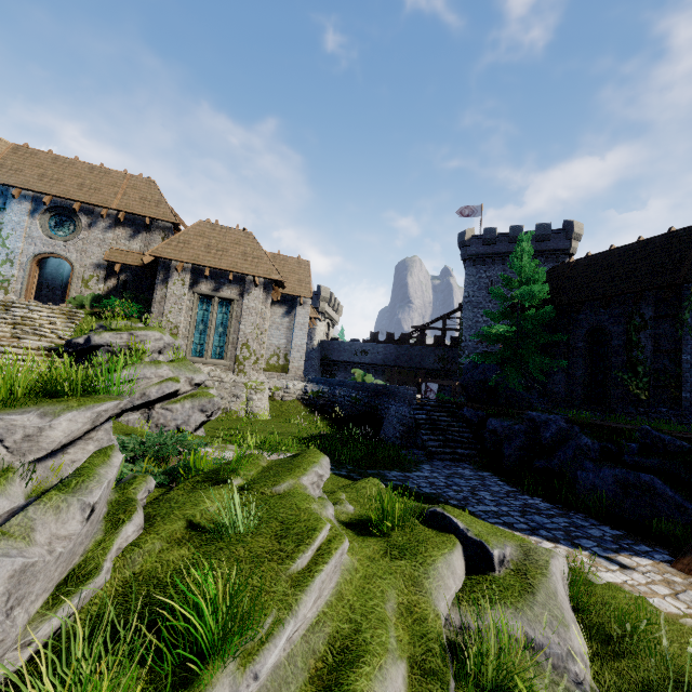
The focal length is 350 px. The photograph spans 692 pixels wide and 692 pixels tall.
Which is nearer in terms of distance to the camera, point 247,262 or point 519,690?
point 519,690

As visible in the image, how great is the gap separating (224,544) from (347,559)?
1.54 meters

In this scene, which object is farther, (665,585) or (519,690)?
(665,585)

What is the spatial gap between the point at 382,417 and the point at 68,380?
1378 cm

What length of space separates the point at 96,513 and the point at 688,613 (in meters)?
7.76

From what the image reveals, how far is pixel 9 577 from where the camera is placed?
8.86 ft

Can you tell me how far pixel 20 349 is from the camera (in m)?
12.2

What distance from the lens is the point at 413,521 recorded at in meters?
5.93

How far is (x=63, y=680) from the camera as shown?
2.62m

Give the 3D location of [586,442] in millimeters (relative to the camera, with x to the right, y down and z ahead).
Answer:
(6877, 2766, 9891)

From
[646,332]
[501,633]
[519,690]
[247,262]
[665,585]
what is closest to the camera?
[519,690]

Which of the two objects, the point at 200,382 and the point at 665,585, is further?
the point at 200,382

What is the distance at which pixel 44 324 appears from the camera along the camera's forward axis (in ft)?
48.3

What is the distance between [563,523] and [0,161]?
2955 centimetres

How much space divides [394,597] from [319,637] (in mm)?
1142

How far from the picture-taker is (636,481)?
8188 millimetres

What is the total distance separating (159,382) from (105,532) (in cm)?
848

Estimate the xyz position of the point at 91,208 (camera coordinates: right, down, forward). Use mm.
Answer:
(-14489, -7844, 19688)

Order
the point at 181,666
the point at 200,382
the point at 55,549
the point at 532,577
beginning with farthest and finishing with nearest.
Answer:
1. the point at 200,382
2. the point at 532,577
3. the point at 55,549
4. the point at 181,666

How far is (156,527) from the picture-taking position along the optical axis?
4398 mm

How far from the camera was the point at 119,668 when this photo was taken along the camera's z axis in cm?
266

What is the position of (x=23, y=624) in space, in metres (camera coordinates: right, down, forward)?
(-2.69, 2.32, 2.88)

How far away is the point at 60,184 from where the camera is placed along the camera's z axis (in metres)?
19.4
